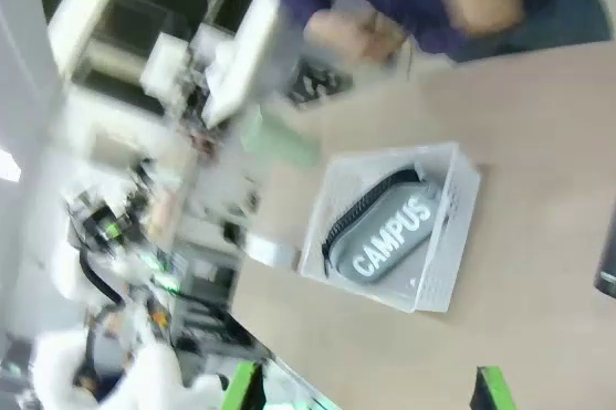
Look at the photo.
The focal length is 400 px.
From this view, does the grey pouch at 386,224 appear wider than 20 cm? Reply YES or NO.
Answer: NO
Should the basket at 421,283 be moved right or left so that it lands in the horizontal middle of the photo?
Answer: left
